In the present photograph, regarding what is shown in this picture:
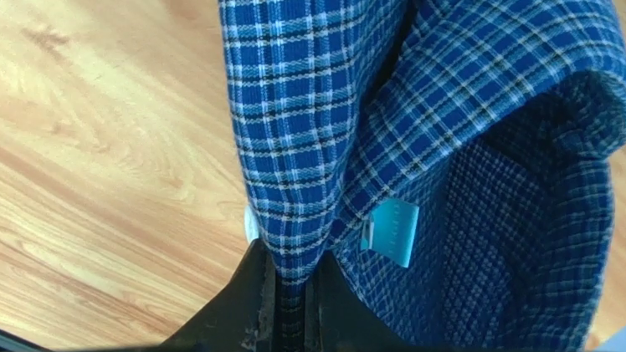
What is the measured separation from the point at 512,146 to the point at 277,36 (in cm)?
13.5

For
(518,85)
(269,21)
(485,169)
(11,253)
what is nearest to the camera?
(269,21)

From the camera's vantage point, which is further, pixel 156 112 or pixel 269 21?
pixel 156 112

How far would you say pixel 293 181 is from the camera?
10.8 cm

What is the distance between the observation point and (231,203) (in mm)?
355

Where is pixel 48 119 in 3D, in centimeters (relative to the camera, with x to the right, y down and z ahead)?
(-15.3, -3.2, 30.6)

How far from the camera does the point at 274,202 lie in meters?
0.11

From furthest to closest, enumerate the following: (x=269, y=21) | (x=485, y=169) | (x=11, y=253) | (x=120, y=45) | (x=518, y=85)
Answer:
1. (x=11, y=253)
2. (x=120, y=45)
3. (x=485, y=169)
4. (x=518, y=85)
5. (x=269, y=21)

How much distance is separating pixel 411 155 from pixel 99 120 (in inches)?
9.14

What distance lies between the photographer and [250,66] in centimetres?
10.0

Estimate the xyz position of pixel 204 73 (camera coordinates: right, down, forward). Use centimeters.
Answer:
(-6.2, -5.9, 31.0)

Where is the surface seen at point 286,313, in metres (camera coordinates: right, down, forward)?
(-0.005, 0.024, 0.092)

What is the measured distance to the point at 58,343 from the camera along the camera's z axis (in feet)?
1.27

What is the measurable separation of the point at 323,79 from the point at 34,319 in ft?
1.17

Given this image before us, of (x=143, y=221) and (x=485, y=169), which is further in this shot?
(x=143, y=221)

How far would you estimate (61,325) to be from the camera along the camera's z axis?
1.246 ft

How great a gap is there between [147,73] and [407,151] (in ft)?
0.69

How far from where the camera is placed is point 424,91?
138 millimetres

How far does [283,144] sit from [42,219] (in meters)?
0.29

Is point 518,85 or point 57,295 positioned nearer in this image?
point 518,85

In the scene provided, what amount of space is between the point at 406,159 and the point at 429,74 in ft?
0.07

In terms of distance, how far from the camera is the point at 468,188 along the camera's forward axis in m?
0.21

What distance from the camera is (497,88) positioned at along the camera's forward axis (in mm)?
135
